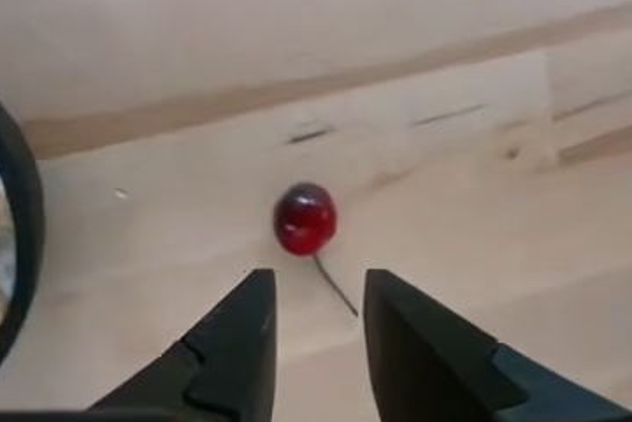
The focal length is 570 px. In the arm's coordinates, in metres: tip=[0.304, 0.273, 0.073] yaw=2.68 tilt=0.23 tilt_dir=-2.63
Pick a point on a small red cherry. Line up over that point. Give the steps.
Small red cherry: pixel (302, 218)
Going straight down, the gripper lands at: (279, 223)
Error right in the image: about 0.007 m
Error up in the image: about 0.002 m
Image right, in the arm's axes = (cos(yaw), sin(yaw)) = (cos(2.68), sin(2.68)) = (-0.895, 0.445)
Image up, in the arm's axes = (-sin(yaw), cos(yaw)) = (-0.445, -0.895)
Move = error right * image right + error up * image up = 0.007 * (-0.895, 0.445) + 0.002 * (-0.445, -0.895) = (-0.007, 0.001) m
Target = tip + move = (0.304, 0.273) + (-0.007, 0.001) = (0.297, 0.274) m
Distance to move = sqrt((-0.007)^2 + 0.001^2) = 0.007 m
Already lined up (within 0.02 m)? 0.007 < 0.02, so yes
